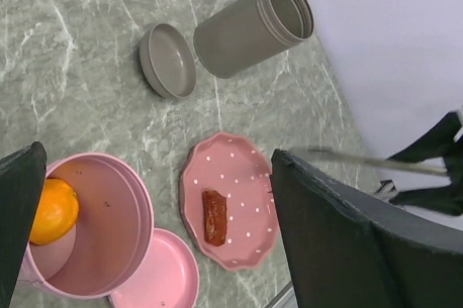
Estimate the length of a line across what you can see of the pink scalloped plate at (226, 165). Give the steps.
Actual size ≈ 19.1 cm
Opposite edges: (217, 134), (236, 269)
Size in pixels = √((236 − 217)² + (269 − 134)²) = 136 px
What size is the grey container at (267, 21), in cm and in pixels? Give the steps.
Actual size ≈ 18.4 cm
Opposite edges: (197, 54), (305, 0)
Size in pixels = √((305 − 197)² + (54 − 0)²) = 121 px
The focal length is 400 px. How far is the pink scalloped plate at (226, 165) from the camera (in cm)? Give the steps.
Distance from the camera = focal length × actual size ÷ size in pixels = 400 × 19.1 ÷ 136 = 56.2 cm
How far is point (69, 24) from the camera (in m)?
0.509
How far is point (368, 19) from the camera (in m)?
0.885
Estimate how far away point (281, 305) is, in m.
0.597
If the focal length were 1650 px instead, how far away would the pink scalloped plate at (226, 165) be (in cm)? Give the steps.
Distance from the camera = focal length × actual size ÷ size in pixels = 1650 × 19.1 ÷ 136 = 231.7 cm
